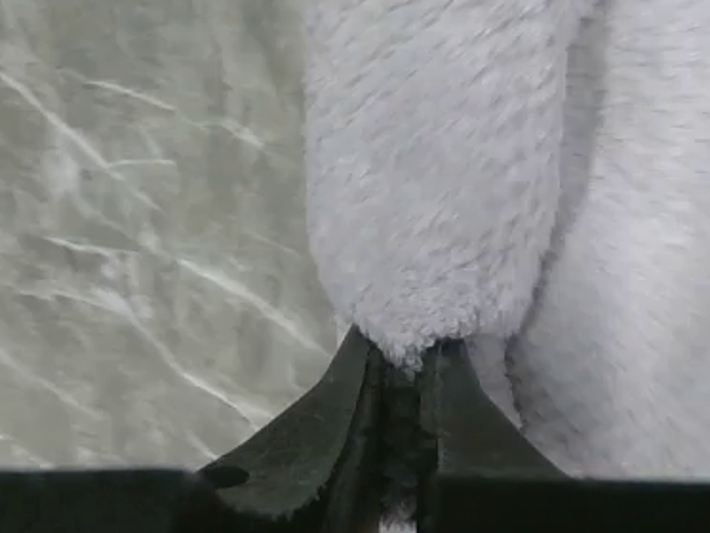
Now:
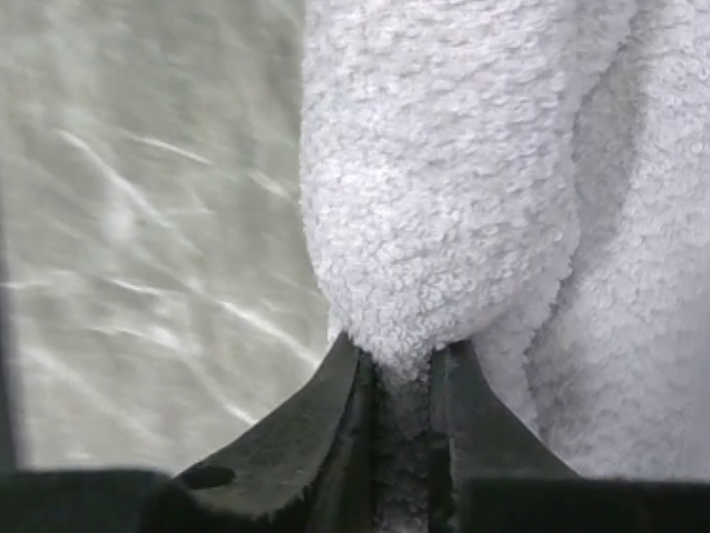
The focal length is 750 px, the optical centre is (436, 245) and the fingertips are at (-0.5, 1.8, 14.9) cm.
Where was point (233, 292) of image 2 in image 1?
[193, 249]
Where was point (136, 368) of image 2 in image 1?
[73, 335]
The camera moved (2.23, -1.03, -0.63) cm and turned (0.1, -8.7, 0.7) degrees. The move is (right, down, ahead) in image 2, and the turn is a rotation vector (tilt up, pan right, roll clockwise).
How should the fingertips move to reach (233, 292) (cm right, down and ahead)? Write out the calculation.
In image 1: (193, 249)
Lens distortion: small
With the camera's turn undone = (193, 249) rotated by (-0.1, 8.7, -0.7) degrees = (314, 252)
Disparity in x = 314 - 233 = 81 px
Pixels from centre = 314 - 436 = -122 px
Depth = (focal length · move right - pixels from centre · move ahead) / disparity = (750 · 2.23 - (-122) · (-0.63)) / 81 = (1672.5 - 76.86) / 81 = 1595.64 / 81 = 19.7 cm
Right of the camera = (x - centre x) · depth / focal length = (233 - 436) · 19.7 / 750 = -5.3 cm
Down from the camera = (y - centre y) · depth / focal length = (292 - 245) · 19.7 / 750 = 1.2 cm
From the fingertips = (right, down, depth) - fingertips = (-5.3, 1.2, 19.7) - (-0.5, 1.8, 14.9) = (-4.8, -0.6, 4.8) cm
Is that point where the fingertips would close? no
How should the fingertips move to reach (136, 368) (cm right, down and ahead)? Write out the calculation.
In image 1: (73, 335)
Lens distortion: small
With the camera's turn undone = (73, 335) rotated by (-0.1, 8.7, -0.7) degrees = (206, 335)
Disparity in x = 206 - 136 = 70 px
Pixels from centre = 206 - 436 = -230 px
Depth = (focal length · move right - pixels from centre · move ahead) / disparity = (750 · 2.23 - (-230) · (-0.63)) / 70 = (1672.5 - 144.9) / 70 = 1527.6 / 70 = 21.8 cm
Right of the camera = (x - centre x) · depth / focal length = (136 - 436) · 21.8 / 750 = -8.7 cm
Down from the camera = (y - centre y) · depth / focal length = (368 - 245) · 21.8 / 750 = 3.6 cm
From the fingertips = (right, down, depth) - fingertips = (-8.7, 3.6, 21.8) - (-0.5, 1.8, 14.9) = (-8.2, 1.8, 6.9) cm
Is that point where the fingertips would close? no
